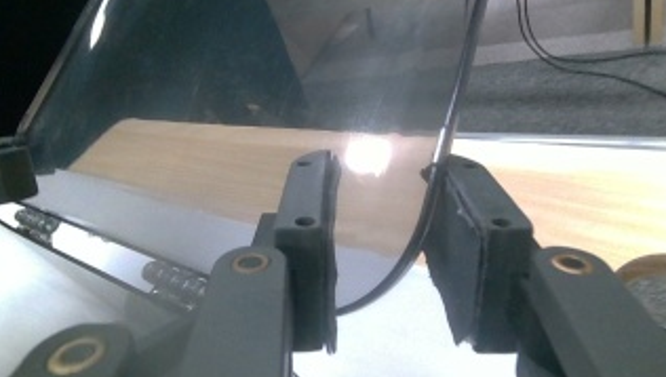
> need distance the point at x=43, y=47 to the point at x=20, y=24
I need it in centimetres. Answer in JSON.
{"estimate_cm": 7.3}
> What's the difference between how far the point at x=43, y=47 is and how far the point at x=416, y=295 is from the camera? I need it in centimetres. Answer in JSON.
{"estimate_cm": 99.6}
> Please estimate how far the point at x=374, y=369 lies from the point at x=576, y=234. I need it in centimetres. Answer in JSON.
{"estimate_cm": 11.4}
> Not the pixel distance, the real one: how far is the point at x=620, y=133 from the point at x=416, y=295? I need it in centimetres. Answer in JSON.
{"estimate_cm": 105.3}
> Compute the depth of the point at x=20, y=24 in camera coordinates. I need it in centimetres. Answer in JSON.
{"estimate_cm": 115.8}
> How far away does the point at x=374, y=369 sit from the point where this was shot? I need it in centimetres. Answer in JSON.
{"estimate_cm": 19.7}
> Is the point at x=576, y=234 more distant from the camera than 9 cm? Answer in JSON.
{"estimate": true}
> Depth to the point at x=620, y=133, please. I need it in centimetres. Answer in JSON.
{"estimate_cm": 103.5}
